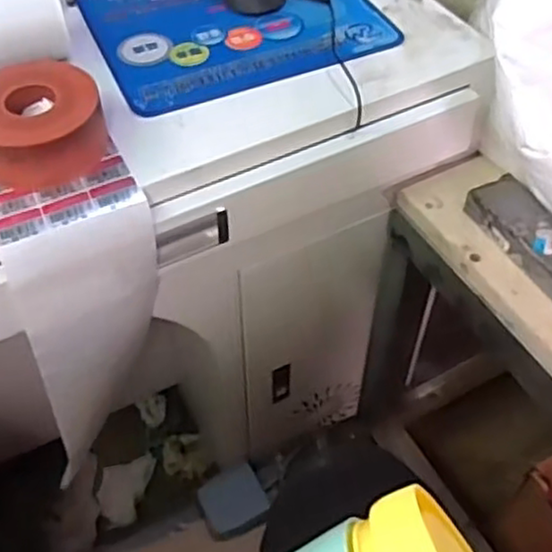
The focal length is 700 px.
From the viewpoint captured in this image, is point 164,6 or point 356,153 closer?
point 356,153

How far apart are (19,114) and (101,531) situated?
29.26 inches

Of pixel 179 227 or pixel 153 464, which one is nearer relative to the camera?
pixel 179 227

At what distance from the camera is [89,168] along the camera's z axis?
1.689 ft

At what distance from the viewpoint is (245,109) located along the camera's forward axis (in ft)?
1.852

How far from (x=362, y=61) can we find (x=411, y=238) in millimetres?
174

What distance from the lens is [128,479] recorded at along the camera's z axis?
42.99 inches

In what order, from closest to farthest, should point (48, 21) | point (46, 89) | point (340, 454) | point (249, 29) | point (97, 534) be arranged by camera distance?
point (340, 454) < point (46, 89) < point (48, 21) < point (249, 29) < point (97, 534)

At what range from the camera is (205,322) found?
2.197 ft

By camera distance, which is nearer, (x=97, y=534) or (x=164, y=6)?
(x=164, y=6)

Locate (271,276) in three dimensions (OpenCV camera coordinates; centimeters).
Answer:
(-0.5, 0.0, 68.0)

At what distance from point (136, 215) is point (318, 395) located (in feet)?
1.618

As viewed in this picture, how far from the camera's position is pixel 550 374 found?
56.1cm

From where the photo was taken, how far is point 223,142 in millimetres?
543

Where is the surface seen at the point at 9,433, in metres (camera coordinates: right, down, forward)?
(-0.380, 0.224, 0.989)

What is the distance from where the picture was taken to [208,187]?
21.32 inches

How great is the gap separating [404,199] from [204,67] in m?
0.225

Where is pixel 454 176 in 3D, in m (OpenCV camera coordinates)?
(0.174, -0.097, 0.683)

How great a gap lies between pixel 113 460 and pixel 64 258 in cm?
69.3

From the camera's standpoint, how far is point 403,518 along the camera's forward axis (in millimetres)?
254

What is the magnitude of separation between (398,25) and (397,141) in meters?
0.119

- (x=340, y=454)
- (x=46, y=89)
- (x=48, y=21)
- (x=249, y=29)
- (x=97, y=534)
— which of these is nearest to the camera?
(x=340, y=454)

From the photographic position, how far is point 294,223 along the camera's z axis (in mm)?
634
